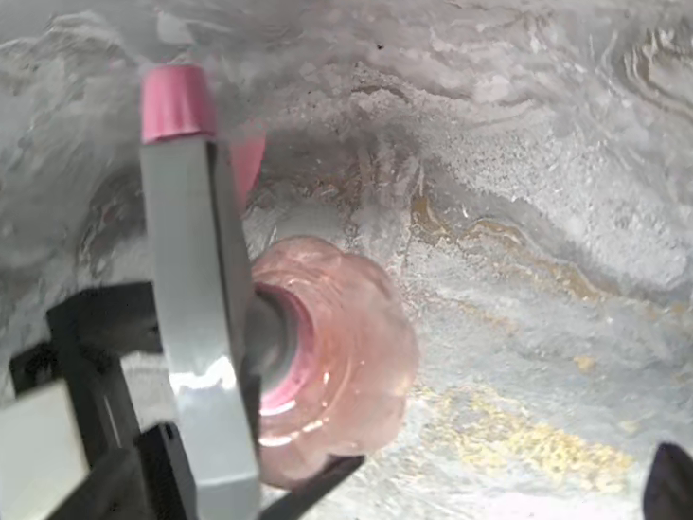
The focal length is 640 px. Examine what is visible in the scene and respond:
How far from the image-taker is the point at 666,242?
1.194 feet

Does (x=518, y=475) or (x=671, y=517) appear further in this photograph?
(x=518, y=475)

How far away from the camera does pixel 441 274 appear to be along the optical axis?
40.8cm

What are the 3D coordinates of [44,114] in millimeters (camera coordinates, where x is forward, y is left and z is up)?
(490, 225, 106)

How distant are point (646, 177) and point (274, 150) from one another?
0.240 meters

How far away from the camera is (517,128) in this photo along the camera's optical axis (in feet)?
1.257

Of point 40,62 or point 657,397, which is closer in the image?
point 657,397

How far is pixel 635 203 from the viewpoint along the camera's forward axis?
36.6 cm

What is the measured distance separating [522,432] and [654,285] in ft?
0.375

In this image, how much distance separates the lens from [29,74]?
49.1 cm

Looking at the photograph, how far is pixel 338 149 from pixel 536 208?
0.134 metres

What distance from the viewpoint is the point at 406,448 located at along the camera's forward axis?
1.395 ft

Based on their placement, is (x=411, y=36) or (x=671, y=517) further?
(x=411, y=36)

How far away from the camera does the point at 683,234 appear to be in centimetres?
36.0

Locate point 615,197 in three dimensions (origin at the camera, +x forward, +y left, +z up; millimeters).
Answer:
(370, -162, 36)

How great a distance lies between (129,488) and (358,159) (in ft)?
1.072

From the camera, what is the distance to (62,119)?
1.591 ft
